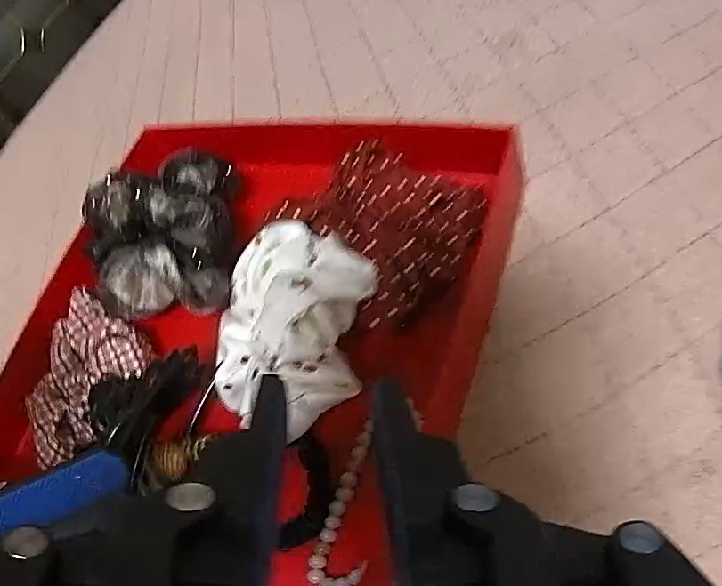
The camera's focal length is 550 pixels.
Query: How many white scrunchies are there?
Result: Just one.
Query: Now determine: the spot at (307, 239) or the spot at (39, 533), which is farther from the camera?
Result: The spot at (307, 239).
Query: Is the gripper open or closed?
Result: It's open.
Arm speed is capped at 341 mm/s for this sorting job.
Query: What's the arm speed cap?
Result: 341 mm/s.
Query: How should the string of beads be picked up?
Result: Grip it gently and lift slowly so the string doesn't snag or snap.
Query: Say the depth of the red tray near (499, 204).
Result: 20.5 cm.
